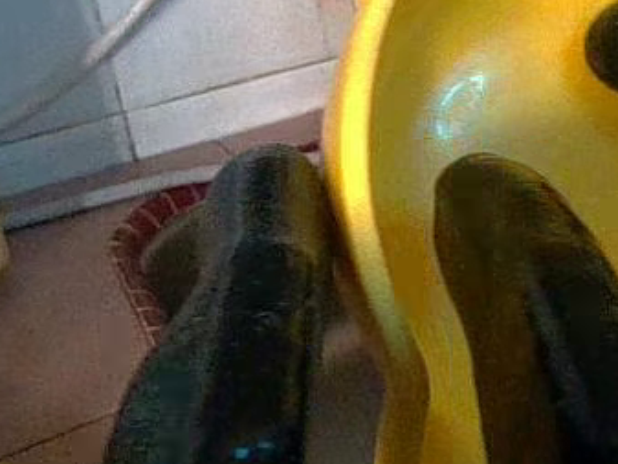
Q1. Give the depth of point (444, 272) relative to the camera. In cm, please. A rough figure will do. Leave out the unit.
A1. 10

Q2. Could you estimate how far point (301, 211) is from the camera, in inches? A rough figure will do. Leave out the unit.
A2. 3

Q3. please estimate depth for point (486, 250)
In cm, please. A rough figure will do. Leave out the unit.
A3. 8

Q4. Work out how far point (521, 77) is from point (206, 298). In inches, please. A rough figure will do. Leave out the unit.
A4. 4

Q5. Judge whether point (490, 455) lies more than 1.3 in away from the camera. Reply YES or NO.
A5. YES

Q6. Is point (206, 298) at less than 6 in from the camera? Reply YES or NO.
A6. YES

